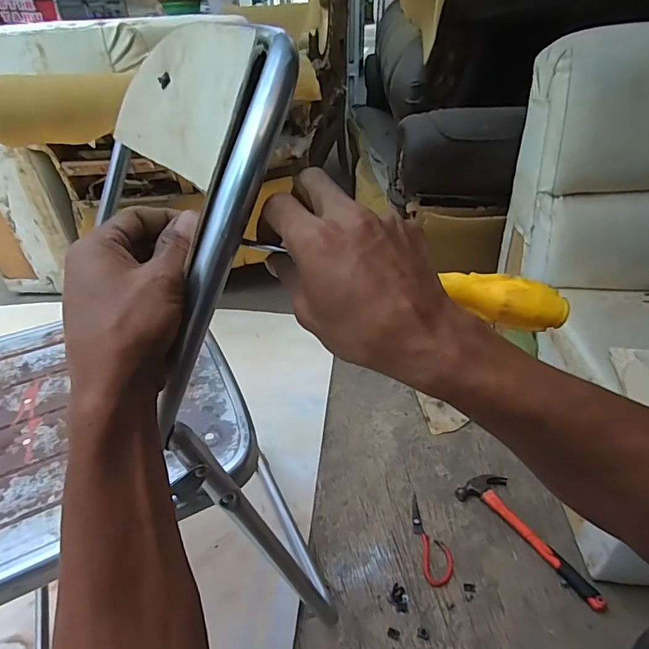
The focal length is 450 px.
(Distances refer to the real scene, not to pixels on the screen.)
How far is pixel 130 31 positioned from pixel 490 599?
1.355m

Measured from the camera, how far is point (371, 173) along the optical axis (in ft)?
4.183

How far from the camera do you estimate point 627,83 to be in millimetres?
796

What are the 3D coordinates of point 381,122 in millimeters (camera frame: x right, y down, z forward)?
(195, -692, 1544)

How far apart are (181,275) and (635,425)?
0.872 feet

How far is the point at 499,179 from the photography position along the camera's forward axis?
1.061m

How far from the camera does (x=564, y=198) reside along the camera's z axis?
0.853 meters

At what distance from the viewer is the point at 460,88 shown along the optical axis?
1.112m

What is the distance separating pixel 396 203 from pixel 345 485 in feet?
2.336

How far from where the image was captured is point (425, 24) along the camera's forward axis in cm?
97.4

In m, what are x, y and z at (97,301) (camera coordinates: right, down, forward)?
(-0.123, -0.012, 0.245)

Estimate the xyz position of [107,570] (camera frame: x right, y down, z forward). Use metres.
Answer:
(-0.111, 0.126, 0.232)

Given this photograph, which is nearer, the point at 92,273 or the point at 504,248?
the point at 92,273

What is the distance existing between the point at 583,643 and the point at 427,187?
93.2 centimetres

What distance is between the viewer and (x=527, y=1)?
0.996 m

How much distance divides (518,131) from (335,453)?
31.23 inches

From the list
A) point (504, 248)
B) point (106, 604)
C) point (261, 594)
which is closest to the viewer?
point (106, 604)

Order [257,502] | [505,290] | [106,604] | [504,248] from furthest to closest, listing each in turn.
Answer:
[504,248] → [257,502] → [505,290] → [106,604]

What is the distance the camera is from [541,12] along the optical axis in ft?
3.305

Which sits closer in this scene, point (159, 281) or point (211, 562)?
point (159, 281)

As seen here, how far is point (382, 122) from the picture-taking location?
1.543m

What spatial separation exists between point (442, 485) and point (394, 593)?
0.224 m

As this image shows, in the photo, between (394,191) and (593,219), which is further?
(394,191)
